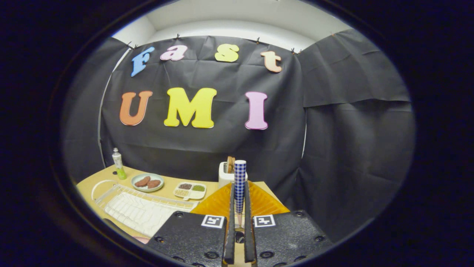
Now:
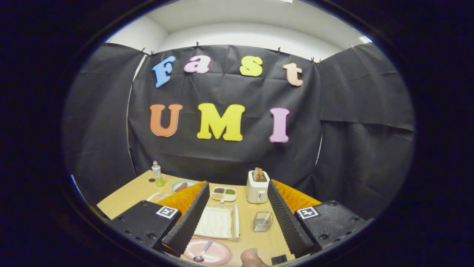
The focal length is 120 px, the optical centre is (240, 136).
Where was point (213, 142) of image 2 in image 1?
[181, 130]
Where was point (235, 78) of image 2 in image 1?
[209, 63]
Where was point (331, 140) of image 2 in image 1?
[318, 127]
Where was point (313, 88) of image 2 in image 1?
[294, 75]
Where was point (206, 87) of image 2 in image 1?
[178, 72]
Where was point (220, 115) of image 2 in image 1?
[190, 100]
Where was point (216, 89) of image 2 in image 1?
[188, 74]
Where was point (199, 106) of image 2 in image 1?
[168, 91]
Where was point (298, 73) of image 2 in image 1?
[277, 60]
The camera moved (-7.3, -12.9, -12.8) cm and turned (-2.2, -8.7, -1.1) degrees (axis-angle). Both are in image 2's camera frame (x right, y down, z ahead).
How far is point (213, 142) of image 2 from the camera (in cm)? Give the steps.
Match in image 1: (181, 130)
Lens distortion: too large to triangulate
Depth: about 87.5 cm
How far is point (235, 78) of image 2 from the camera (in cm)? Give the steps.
Match in image 1: (209, 63)
Lens distortion: too large to triangulate
Depth: about 83.7 cm
